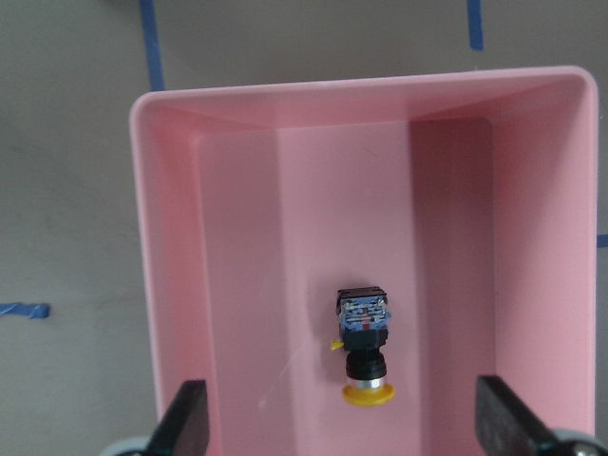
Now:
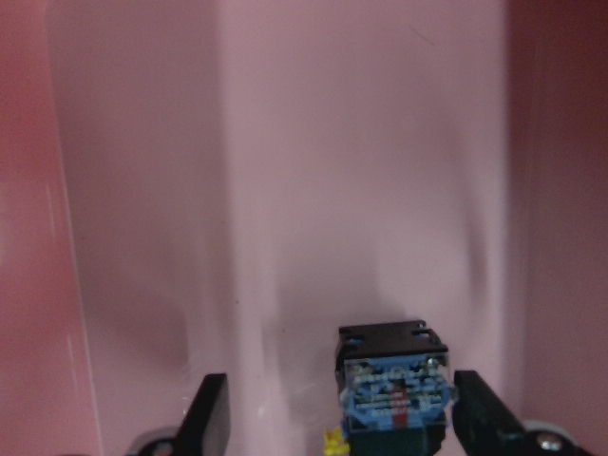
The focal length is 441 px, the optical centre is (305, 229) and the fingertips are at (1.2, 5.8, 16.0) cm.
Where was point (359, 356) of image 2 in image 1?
[347, 297]
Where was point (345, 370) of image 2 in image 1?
[341, 305]
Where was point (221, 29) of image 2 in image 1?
[280, 154]
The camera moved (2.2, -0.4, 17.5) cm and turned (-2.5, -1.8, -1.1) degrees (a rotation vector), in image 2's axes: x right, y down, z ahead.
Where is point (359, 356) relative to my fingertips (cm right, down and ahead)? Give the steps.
Match in image 1: (347, 297)
Lens distortion: small
With the camera's turn undone = (347, 297) rotated by (2.5, 1.8, 1.1) degrees = (360, 279)
Disparity in y = 279 - 356 = -77 px
Pixels from centre = 279 - 229 = 50 px
Depth = (focal length × move down - pixels from centre × move ahead) / disparity = (441 × (-0.4) - 50 × 17.5) / (-77) = (-176.4 - 875) / (-77) = -1051.4 / (-77) = 13.7 cm
Right of the camera = (x - centre x) × depth / focal length = (359 - 305) × 13.7 / 441 = 1.7 cm
Down from the camera = (y - centre y) × depth / focal length = (356 - 229) × 13.7 / 441 = 3.9 cm
Offset = (right, down, depth) - fingertips = (1.7, 3.9, 13.7) - (1.2, 5.8, 16.0) = (0.5, -1.9, -2.3) cm
Between the fingers? no
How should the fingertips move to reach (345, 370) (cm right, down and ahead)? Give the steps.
Match in image 1: (341, 305)
Lens distortion: small
With the camera's turn undone = (341, 305) rotated by (2.5, 1.8, 1.1) degrees = (353, 286)
Disparity in y = 286 - 370 = -84 px
Pixels from centre = 286 - 229 = 57 px
Depth = (focal length × move down - pixels from centre × move ahead) / disparity = (441 × (-0.4) - 57 × 17.5) / (-84) = (-176.4 - 997.5) / (-84) = -1173.9 / (-84) = 14.0 cm
Right of the camera = (x - centre x) × depth / focal length = (345 - 305) × 14.0 / 441 = 1.3 cm
Down from the camera = (y - centre y) × depth / focal length = (370 - 229) × 14.0 / 441 = 4.5 cm
Offset = (right, down, depth) - fingertips = (1.3, 4.5, 14.0) - (1.2, 5.8, 16.0) = (0.1, -1.3, -2.0) cm
Between the fingers? maybe
